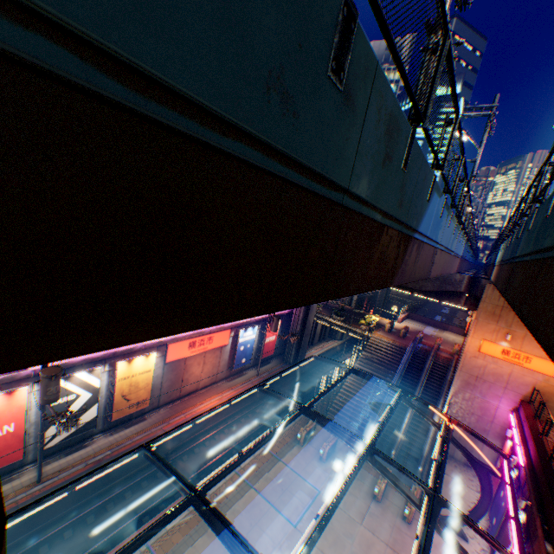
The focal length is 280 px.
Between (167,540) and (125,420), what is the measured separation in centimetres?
895

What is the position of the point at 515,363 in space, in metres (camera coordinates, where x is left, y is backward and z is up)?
(-18.01, -20.92, -6.51)

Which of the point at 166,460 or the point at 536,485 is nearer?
the point at 166,460

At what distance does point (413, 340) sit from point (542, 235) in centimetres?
2759

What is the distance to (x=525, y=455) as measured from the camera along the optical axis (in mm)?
15805

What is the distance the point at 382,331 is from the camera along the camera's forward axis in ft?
112

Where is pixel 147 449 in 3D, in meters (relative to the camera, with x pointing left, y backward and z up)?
(5.08, -10.88, -6.78)

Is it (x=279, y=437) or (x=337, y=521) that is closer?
(x=337, y=521)

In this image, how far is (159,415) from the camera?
21.7 metres

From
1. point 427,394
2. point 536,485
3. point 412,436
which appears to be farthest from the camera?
point 427,394

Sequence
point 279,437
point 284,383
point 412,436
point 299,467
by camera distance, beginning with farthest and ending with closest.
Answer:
1. point 284,383
2. point 412,436
3. point 279,437
4. point 299,467

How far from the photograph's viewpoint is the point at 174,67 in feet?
4.11

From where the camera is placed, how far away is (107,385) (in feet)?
60.5

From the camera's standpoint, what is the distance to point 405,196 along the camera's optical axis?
4793mm

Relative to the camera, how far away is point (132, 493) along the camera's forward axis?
1678 centimetres

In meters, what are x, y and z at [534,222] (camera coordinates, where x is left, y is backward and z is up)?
(-6.28, -6.75, 1.34)

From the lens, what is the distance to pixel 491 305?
71.4ft

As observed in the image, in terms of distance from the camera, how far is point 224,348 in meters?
26.9

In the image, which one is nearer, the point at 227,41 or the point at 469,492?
the point at 227,41

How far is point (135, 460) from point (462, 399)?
83.1 feet

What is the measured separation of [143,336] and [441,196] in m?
8.45

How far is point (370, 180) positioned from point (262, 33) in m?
2.17

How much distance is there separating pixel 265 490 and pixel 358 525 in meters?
5.81
